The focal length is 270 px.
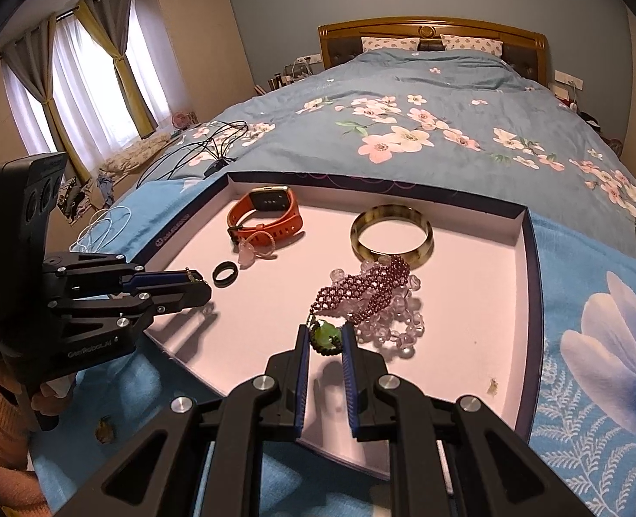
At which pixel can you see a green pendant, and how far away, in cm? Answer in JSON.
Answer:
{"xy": [328, 334], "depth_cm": 11.9}

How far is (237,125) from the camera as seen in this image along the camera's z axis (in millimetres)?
930

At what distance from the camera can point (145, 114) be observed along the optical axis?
181.1 centimetres

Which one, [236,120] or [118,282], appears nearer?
[118,282]

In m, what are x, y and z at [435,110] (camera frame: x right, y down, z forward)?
(0.327, -0.421, 0.617)

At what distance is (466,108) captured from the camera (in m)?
0.66

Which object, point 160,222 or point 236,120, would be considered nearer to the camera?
point 160,222

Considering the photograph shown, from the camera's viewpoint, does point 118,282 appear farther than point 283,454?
Yes

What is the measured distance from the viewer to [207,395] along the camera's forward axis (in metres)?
0.14

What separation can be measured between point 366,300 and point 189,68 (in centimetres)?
270.1

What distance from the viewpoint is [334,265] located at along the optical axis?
18.9 centimetres

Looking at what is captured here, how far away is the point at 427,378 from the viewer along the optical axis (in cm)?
12.0

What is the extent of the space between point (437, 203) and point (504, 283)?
0.259ft

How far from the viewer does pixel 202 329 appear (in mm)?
173

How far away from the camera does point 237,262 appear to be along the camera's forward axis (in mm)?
214

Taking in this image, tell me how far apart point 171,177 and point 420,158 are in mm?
689

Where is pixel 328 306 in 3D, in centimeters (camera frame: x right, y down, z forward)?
(0.7, 2.9, 16.0)

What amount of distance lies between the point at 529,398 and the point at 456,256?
0.371 feet
